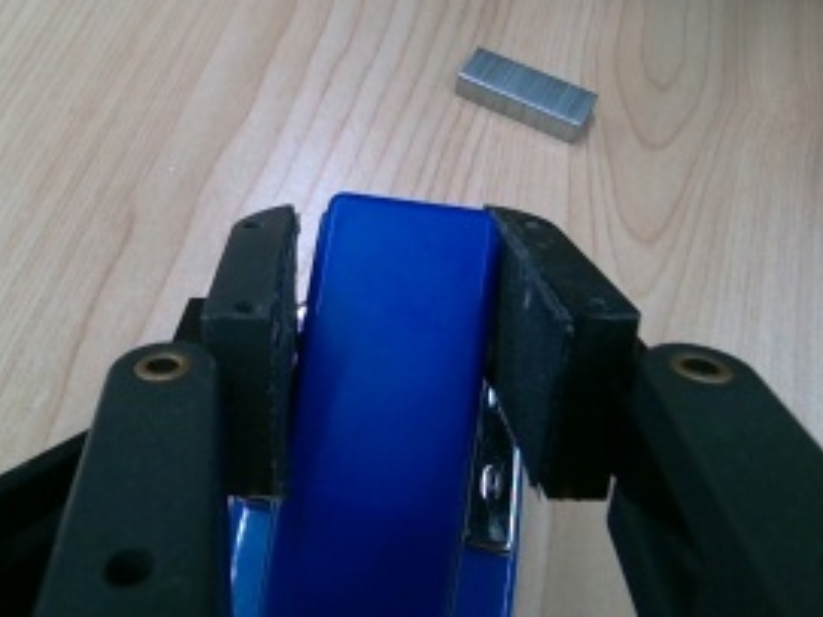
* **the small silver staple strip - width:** 1.3cm
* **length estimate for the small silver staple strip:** 3.6cm
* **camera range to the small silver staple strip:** 17.8cm
